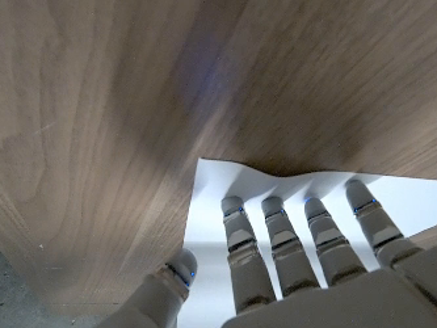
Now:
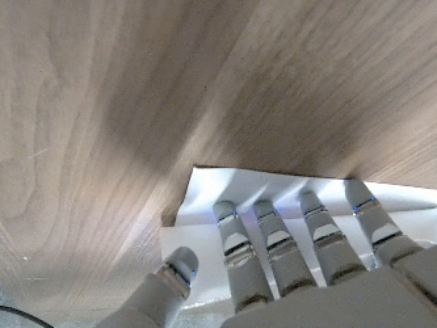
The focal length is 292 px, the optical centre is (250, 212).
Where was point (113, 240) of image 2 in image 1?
[126, 230]
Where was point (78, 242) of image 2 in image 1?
[91, 230]
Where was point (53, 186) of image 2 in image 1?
[62, 167]
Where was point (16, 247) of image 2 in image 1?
[30, 233]
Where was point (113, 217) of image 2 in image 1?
[125, 204]
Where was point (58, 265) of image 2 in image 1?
[72, 255]
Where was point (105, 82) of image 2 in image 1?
[110, 41]
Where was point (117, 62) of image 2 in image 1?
[122, 16]
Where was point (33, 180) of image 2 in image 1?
[42, 159]
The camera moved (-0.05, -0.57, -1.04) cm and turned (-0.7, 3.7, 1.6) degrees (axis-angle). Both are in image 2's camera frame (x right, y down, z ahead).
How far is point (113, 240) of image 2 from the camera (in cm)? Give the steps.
Same point in image 1: (126, 230)
Lens distortion: small
Corrected for the turn = (126, 230) rotated by (0.7, -3.7, -1.6) degrees = (104, 231)
Shift in x = 104 - 113 = -9 px, too small to triangulate
Estimated depth ≈ 17.0 cm
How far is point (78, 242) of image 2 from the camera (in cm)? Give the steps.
Same point in image 1: (91, 230)
Lens distortion: small
Corrected for the turn = (91, 230) rotated by (0.7, -3.7, -1.6) degrees = (66, 232)
Shift in x = 66 - 78 = -12 px
Pixels from centre = 66 - 250 = -184 px
Depth = (focal length × move right - pixels from centre × move ahead) / shift = (292 × (-0.05) - (-184) × (-1.04)) / (-12) = (-14.6 - 191.36) / (-12) = -205.96 / (-12) = 17.2 cm
